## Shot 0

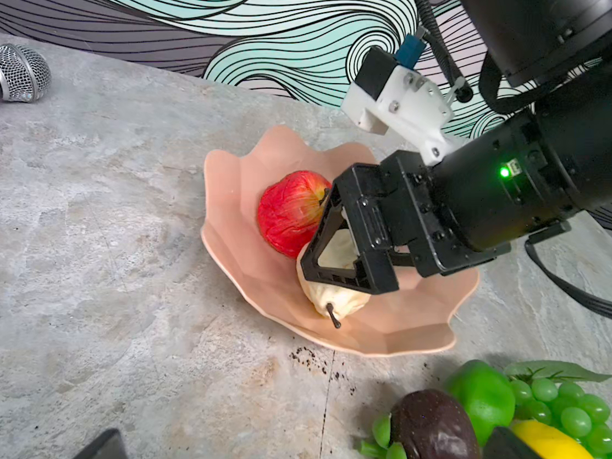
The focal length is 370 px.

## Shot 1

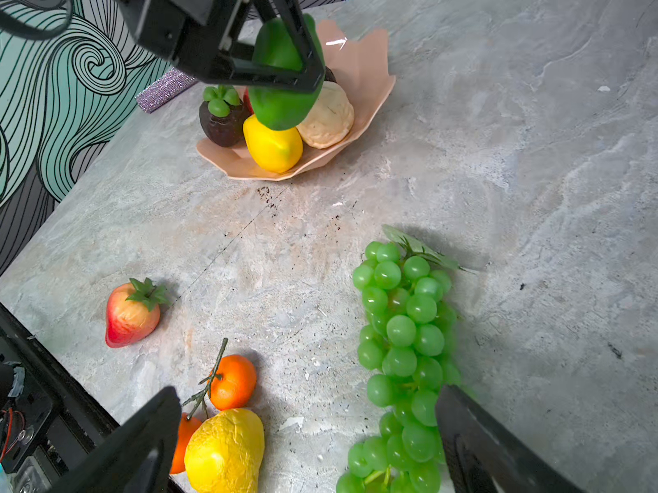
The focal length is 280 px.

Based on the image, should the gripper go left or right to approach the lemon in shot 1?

Left.

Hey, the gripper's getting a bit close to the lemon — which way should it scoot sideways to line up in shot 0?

Right.

